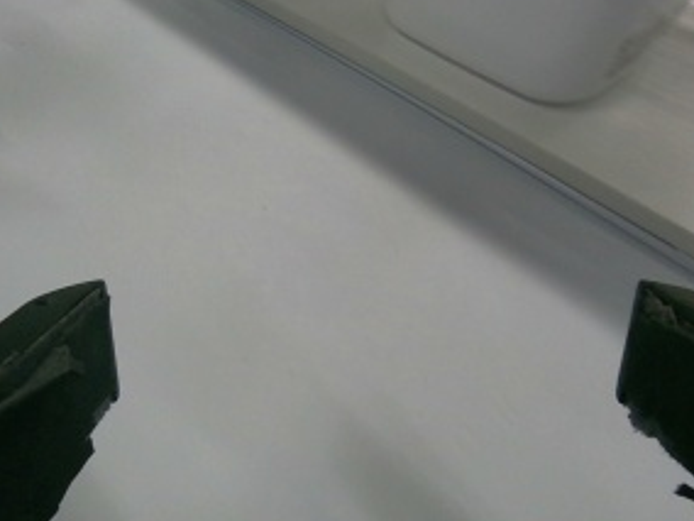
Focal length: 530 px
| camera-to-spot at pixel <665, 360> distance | 0.08 meters |
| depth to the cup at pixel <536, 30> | 0.21 meters |
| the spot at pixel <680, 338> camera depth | 0.08 meters |
